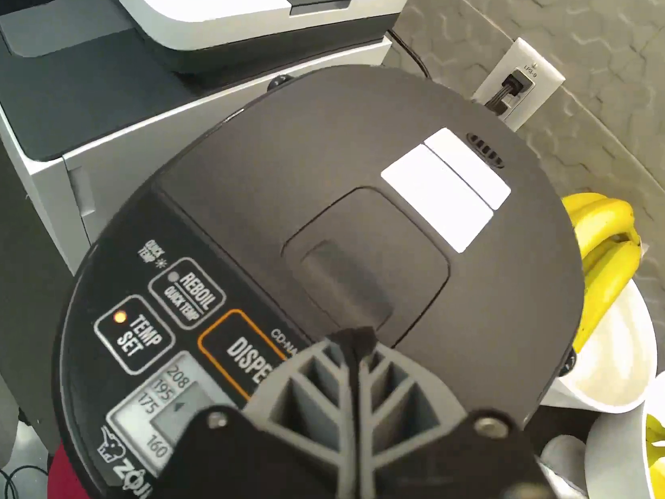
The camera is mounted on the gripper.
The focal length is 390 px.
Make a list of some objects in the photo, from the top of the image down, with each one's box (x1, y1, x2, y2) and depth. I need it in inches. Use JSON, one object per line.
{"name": "white plug-in device", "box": [472, 38, 565, 130], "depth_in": 17.8}
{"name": "black power plug", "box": [484, 69, 535, 115], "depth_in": 16.8}
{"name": "yellow banana", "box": [561, 192, 605, 215], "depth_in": 15.8}
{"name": "yellow banana", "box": [570, 198, 639, 259], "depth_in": 14.7}
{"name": "yellow banana", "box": [573, 242, 641, 353], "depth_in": 14.3}
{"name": "white bowl", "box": [541, 281, 657, 413], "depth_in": 16.3}

